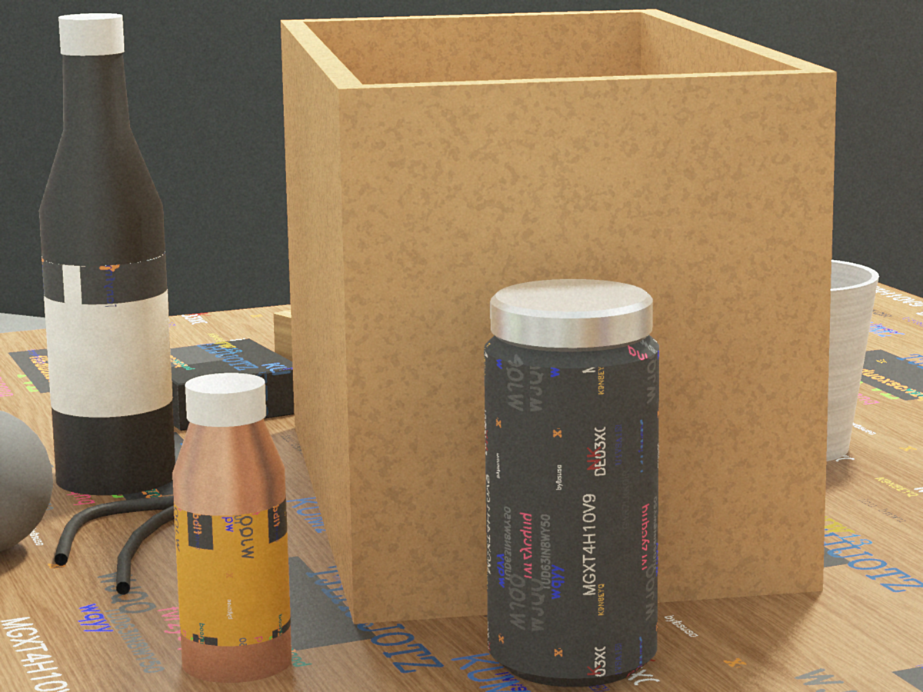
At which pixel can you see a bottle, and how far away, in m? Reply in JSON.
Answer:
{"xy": [104, 281], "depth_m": 1.038}

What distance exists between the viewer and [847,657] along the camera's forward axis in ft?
2.77

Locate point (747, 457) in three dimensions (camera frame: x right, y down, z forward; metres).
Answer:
(0.119, 0.046, 0.898)

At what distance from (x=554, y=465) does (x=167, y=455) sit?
337 millimetres

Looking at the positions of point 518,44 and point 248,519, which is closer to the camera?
point 248,519

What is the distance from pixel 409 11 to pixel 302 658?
382.1cm

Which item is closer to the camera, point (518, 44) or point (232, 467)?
point (232, 467)

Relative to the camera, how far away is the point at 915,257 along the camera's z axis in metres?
4.21

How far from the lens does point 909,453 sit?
1.11 meters

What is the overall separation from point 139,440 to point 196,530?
0.25 metres

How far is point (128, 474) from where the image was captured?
1.06 m

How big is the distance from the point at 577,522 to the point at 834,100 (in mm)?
208

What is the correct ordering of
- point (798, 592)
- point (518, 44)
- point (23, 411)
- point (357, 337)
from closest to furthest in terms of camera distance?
1. point (357, 337)
2. point (798, 592)
3. point (518, 44)
4. point (23, 411)

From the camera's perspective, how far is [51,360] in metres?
1.06

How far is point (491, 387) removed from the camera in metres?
0.81

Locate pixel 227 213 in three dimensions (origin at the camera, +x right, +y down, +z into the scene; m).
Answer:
(-0.531, -0.301, 4.900)

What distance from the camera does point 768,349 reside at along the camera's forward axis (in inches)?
34.97

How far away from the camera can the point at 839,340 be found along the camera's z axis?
3.533 feet
